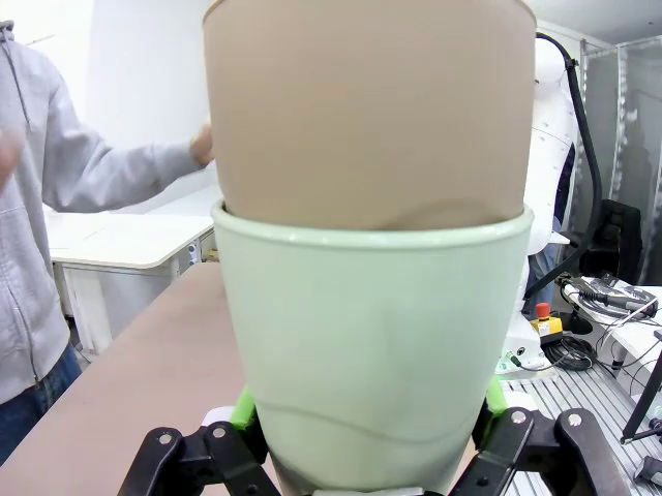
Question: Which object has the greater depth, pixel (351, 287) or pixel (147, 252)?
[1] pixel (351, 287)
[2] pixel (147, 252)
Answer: 2

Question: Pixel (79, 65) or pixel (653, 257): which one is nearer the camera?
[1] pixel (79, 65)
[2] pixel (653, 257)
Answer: 1

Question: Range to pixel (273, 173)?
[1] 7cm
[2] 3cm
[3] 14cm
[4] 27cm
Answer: 1

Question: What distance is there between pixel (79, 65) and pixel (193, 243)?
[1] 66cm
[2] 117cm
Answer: 2

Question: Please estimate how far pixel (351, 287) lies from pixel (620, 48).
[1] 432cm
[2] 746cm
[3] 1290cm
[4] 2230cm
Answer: 1

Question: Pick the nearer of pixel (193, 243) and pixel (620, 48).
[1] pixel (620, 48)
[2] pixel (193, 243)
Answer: 2

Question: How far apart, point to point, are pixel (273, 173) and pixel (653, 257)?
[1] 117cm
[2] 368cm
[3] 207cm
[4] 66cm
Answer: 2

